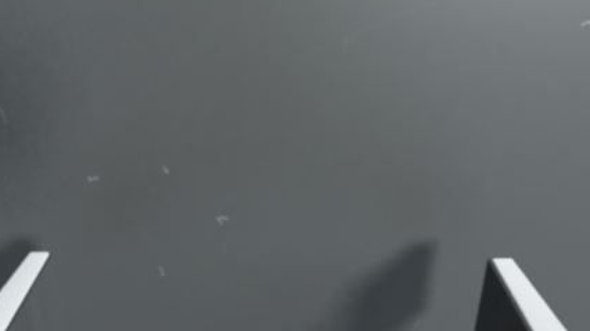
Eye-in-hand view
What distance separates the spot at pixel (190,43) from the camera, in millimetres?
129 mm
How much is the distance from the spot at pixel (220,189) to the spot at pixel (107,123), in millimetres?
30 mm
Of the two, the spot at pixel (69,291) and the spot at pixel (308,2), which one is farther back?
the spot at pixel (69,291)
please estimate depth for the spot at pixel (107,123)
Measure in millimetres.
136 mm
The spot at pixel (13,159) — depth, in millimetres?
139 mm
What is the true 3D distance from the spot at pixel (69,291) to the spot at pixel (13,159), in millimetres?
39 mm
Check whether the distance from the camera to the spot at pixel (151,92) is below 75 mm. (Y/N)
N
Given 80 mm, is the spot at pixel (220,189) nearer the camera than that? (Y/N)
N
